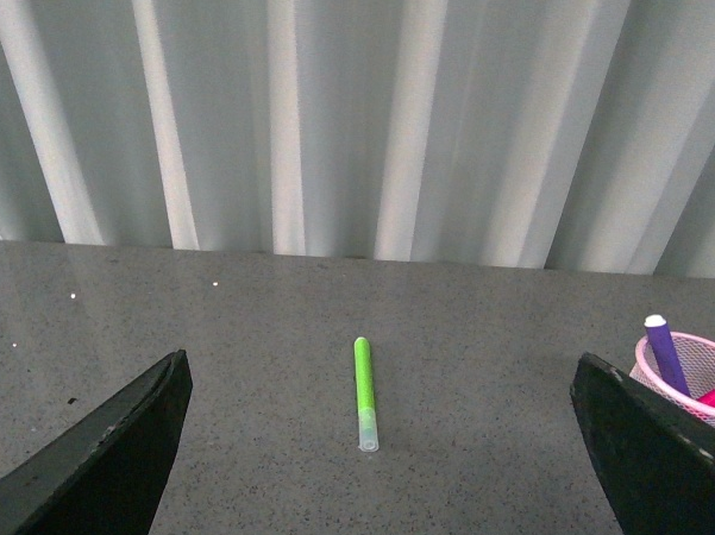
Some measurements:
Which way is the purple pen from the gripper, left or right?
Answer: right
Quick check: fingertips to the purple pen, along the approach axis, how far (cm)? Just the number.
Answer: 23.1
